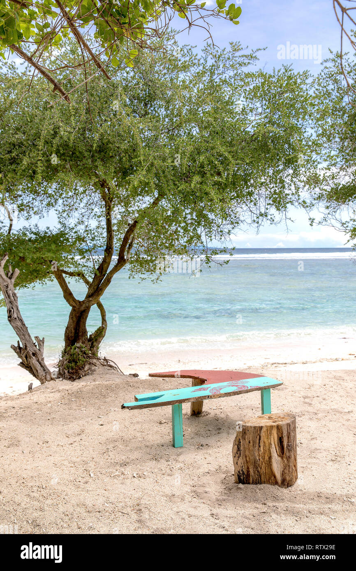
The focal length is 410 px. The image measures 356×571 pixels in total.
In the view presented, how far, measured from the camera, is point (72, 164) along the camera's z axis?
5.99m

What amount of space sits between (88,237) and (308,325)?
10.6 metres

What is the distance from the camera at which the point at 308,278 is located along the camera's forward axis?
1378 inches

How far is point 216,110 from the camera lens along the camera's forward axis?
20.0 feet

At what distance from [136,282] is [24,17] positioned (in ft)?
98.1

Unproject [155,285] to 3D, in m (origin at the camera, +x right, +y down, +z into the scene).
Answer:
(-1.70, -0.02, 31.27)

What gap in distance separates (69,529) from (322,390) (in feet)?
14.2

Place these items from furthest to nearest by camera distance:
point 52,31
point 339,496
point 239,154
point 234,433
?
point 239,154 → point 234,433 → point 339,496 → point 52,31

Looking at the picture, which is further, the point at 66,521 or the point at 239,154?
the point at 239,154

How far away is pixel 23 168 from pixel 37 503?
4.20 metres

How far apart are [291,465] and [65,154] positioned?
493 centimetres

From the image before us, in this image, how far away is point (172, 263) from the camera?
7.53 metres

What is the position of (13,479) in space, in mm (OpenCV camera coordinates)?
(-1451, 1712, 3627)

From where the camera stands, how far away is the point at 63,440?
177 inches

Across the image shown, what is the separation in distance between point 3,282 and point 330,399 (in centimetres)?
507

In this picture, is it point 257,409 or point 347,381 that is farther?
point 347,381

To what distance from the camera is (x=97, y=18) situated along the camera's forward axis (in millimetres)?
3156

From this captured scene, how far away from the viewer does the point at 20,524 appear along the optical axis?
293 centimetres

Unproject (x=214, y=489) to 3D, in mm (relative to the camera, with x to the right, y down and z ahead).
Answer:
(298, 1673, 3373)

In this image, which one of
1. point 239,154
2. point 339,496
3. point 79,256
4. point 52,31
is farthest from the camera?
point 79,256

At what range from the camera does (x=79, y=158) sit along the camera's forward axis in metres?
5.98

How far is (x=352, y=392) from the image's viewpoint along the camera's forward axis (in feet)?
19.6

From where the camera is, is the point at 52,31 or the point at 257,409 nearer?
the point at 52,31
